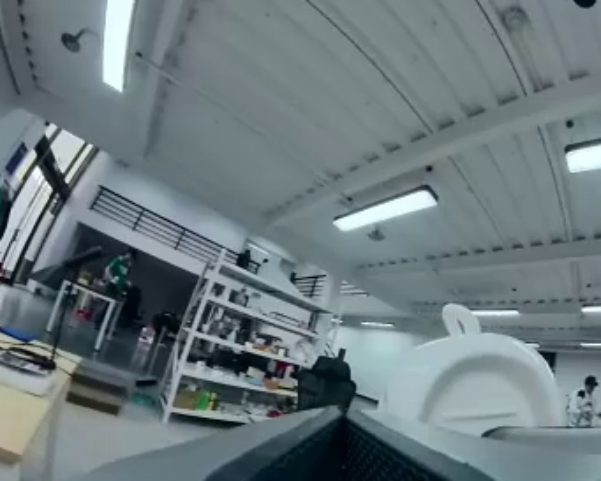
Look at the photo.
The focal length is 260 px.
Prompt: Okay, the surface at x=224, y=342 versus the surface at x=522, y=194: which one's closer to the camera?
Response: The surface at x=522, y=194.

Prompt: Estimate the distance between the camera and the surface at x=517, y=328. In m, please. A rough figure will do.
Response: 4.4 metres.

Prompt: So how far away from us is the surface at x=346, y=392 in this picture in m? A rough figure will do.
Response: 2.0 metres.

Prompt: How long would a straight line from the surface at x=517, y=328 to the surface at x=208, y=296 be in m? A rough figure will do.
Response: 6.0 metres.

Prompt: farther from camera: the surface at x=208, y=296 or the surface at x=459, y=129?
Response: The surface at x=208, y=296.

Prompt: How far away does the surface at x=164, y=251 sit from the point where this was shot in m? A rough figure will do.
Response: 5.3 metres.

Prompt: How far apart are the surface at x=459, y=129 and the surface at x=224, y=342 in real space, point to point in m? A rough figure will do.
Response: 3.0 metres.

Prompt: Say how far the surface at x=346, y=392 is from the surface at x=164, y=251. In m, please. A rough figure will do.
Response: 4.7 metres.

